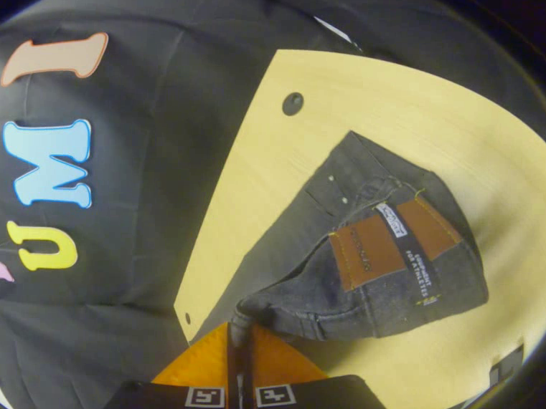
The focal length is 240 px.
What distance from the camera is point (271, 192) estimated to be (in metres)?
0.47

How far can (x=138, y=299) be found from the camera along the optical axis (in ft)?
3.88

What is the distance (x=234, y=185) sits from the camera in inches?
23.44

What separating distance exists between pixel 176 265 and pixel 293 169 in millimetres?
957

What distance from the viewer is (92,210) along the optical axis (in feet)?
2.08

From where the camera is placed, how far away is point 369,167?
291 millimetres

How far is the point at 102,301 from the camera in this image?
3.507ft

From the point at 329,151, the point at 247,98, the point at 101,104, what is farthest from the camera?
the point at 247,98

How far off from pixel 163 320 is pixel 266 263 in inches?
55.16

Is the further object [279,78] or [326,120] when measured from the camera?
[279,78]

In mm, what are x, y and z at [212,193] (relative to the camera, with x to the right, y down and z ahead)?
(-225, -48, 827)

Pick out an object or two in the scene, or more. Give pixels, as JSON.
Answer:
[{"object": "jeans", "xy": [386, 271]}]

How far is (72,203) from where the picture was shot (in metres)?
0.57

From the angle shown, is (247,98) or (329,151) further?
(247,98)

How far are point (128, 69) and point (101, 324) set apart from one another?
5.472 feet

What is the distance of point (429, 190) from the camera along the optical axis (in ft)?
0.74

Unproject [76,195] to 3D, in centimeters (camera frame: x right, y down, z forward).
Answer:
(-65.1, -5.8, 55.8)

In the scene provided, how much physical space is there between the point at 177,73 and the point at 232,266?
61.7 cm
